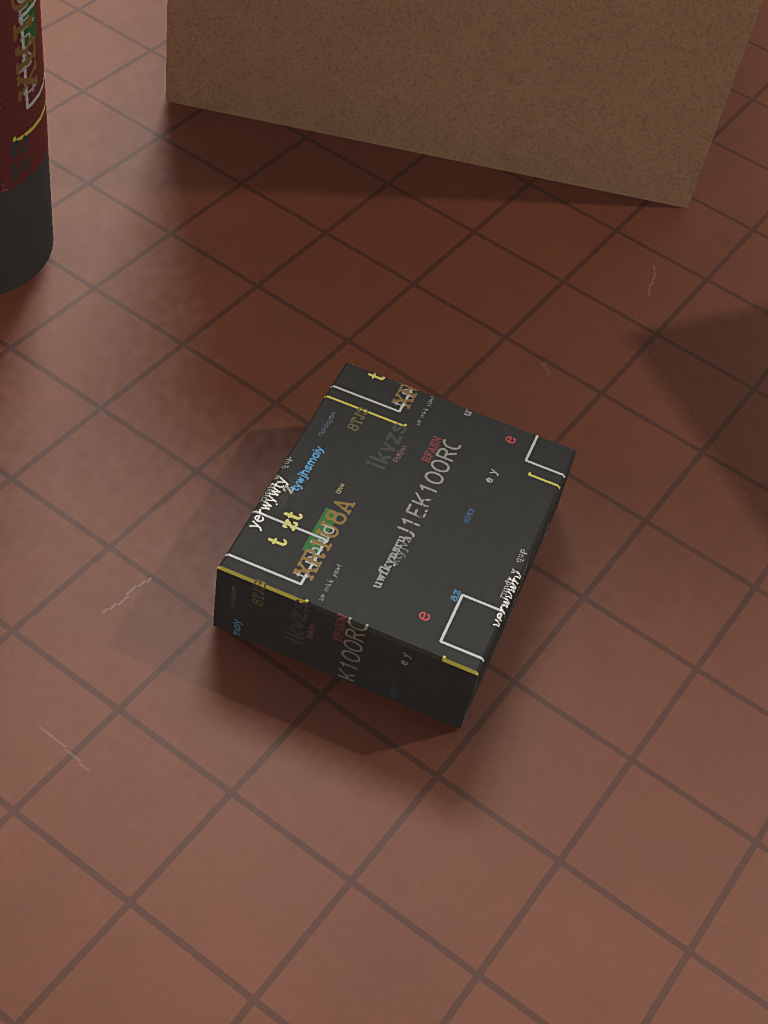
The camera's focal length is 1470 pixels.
dist point (310,602) to the box at (394,543) (cm)?
It comes to 3.1 centimetres.
Is the box at (394,543) less than 30 centimetres out from the lens? (yes/no)
No
Point (310,602) is how far from the camera (cm)?
Roughly 38.1 centimetres.
Estimate the distance from the camera to point (13,794). Use cm.
Maybe 36.6 centimetres.
From where this photo was taken, how far away is point (58,128) (cm)?
Depth: 53.4 centimetres.
